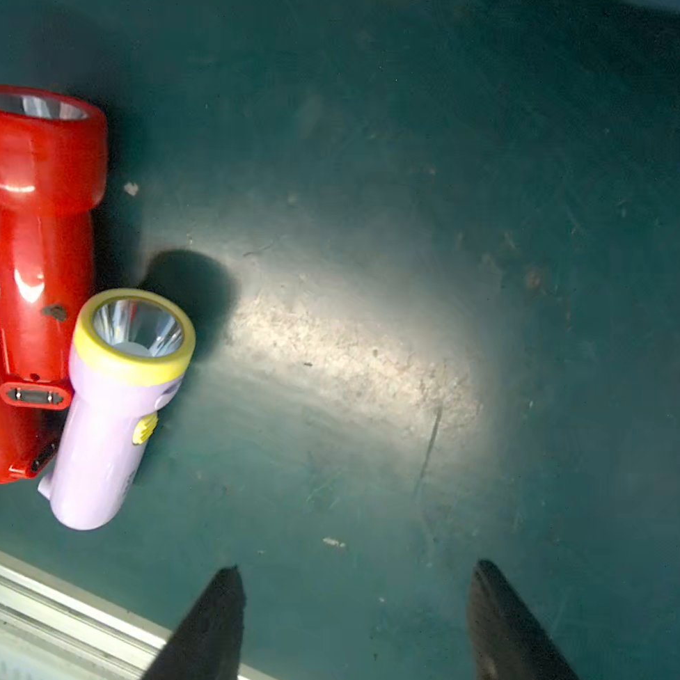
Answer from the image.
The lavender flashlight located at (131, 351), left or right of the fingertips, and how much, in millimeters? left: 88
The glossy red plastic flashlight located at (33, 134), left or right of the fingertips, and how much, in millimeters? left: 107
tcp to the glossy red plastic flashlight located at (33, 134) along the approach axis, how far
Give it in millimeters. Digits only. 105
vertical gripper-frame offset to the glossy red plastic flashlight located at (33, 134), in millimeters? up: 76
